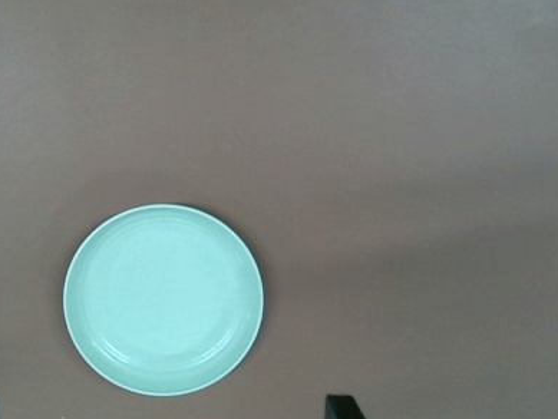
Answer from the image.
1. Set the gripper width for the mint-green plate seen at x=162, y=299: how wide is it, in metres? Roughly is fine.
0.20 m.
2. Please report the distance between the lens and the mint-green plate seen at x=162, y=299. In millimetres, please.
572 mm.
